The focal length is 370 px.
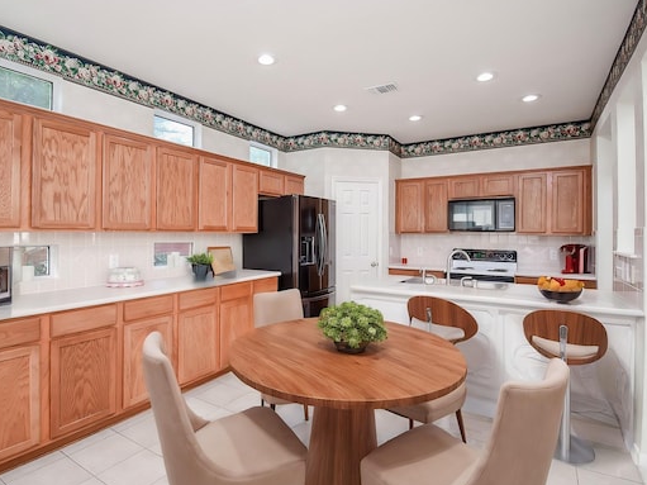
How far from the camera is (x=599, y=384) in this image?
2.74m

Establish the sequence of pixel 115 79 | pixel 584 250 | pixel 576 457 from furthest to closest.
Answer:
pixel 584 250 > pixel 115 79 > pixel 576 457

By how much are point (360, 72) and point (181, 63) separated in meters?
1.49

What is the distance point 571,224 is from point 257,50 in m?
4.03

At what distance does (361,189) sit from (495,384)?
2.97m

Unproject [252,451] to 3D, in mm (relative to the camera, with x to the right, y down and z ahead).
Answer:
(-283, 818, 1444)

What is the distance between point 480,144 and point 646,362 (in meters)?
3.57

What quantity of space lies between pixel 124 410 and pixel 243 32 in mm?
2779

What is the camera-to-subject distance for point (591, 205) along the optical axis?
4373 millimetres

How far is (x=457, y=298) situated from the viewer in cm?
283

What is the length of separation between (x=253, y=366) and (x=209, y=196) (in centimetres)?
237

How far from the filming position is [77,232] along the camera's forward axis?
2719 mm

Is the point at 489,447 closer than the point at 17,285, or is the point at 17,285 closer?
the point at 489,447

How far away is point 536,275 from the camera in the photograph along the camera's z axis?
14.9ft

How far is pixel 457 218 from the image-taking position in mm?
5080

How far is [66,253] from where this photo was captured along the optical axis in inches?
105

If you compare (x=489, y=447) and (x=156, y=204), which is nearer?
(x=489, y=447)

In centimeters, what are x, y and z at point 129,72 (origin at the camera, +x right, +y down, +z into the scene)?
(-167, -146, 301)

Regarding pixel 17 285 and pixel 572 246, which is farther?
pixel 572 246

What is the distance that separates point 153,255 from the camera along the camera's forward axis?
3.36 meters

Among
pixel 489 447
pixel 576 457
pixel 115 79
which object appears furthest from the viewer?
pixel 115 79

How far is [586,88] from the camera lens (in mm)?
3564

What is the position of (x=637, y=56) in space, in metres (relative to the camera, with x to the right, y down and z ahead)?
(1.88, -1.13, 2.33)
